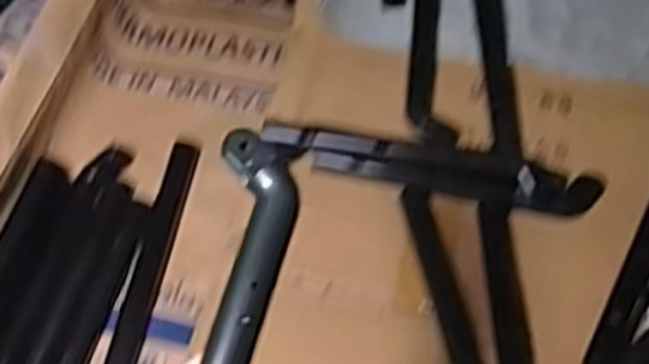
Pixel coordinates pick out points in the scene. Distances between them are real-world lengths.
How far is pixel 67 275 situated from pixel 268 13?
1.155 feet

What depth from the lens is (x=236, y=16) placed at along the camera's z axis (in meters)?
0.950

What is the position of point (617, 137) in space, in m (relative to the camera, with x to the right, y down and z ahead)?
(0.262, -0.040, 0.842)

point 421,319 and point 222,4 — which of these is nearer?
point 421,319

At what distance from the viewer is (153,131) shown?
0.855 metres

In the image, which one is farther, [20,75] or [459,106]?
[459,106]

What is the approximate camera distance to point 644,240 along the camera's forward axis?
2.595 feet

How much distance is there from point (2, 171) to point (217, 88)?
0.772 ft

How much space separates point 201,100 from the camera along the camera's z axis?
88.1 cm

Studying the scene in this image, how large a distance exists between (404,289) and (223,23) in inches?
13.20

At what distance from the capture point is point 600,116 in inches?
33.53

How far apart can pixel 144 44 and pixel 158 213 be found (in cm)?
19.0

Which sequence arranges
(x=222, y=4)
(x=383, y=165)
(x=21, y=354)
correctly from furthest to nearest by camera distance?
1. (x=222, y=4)
2. (x=383, y=165)
3. (x=21, y=354)

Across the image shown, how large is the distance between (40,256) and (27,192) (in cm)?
5.7

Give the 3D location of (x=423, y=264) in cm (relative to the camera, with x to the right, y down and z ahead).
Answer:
(8.2, 6.8, 78.8)

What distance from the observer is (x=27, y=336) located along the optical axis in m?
0.729

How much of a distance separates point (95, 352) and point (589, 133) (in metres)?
0.460

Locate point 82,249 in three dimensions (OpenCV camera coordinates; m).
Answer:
(-0.194, 0.053, 0.772)

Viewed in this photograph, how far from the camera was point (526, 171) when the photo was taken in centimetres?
78.7

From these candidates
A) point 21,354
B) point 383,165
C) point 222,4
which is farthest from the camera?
point 222,4

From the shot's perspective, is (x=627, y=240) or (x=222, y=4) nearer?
(x=627, y=240)

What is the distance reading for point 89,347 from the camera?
736mm

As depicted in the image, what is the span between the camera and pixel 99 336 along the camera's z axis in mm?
743
